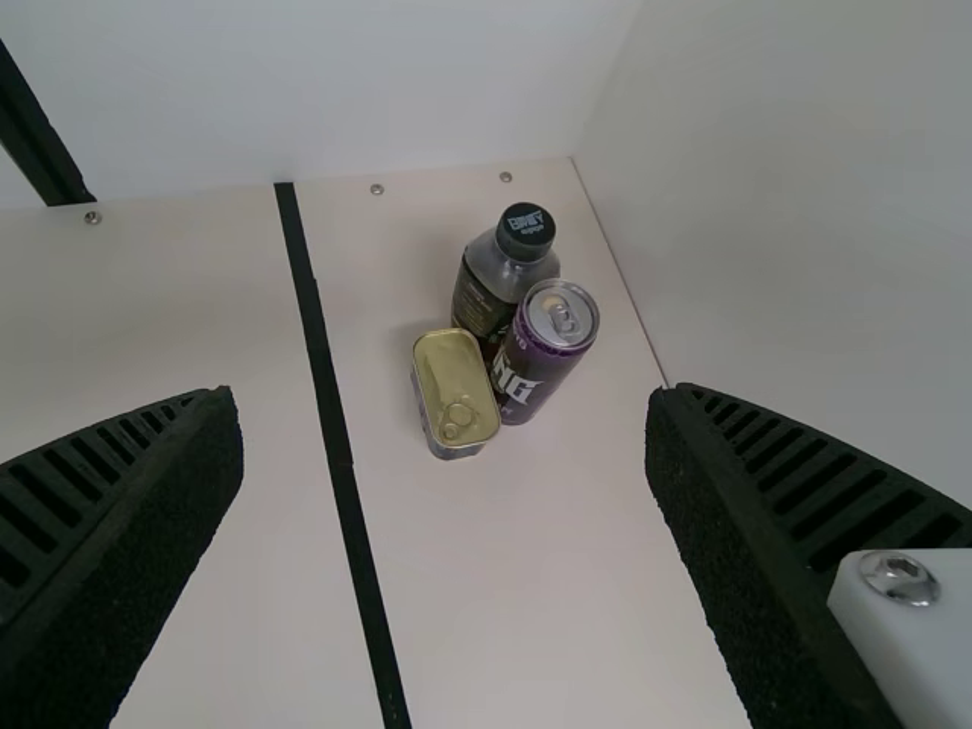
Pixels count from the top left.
* **depth to the black-capped bottle:** 0.420m.
* **distance from the black-capped bottle near (511, 257) to the black cap near (527, 228):** 0.023m.
* **camera depth of the can near (552, 333):** 0.398m.
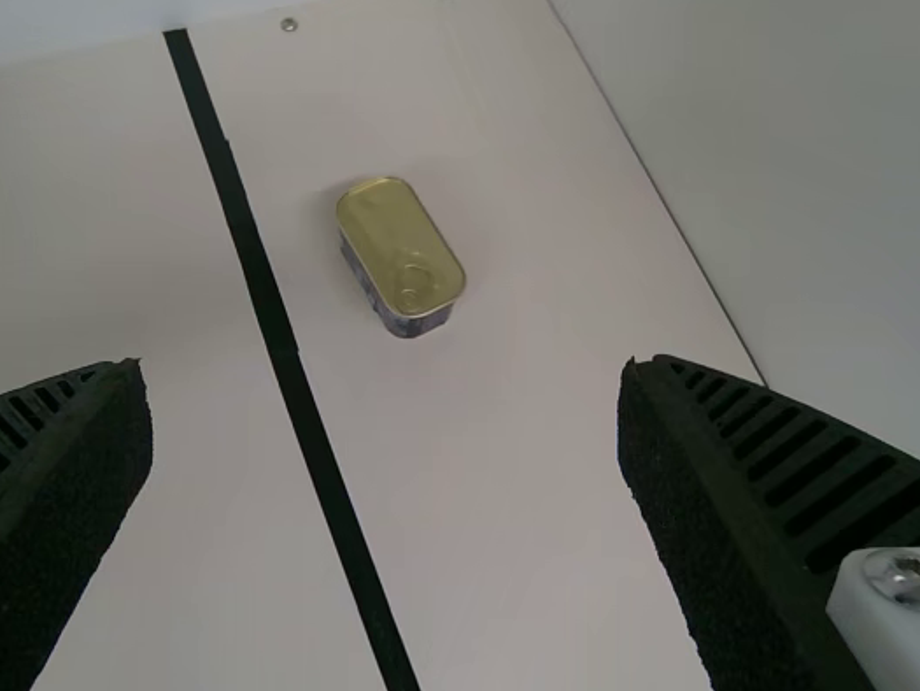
* **depth to the rectangular gold-topped metal tin:** 0.441m.
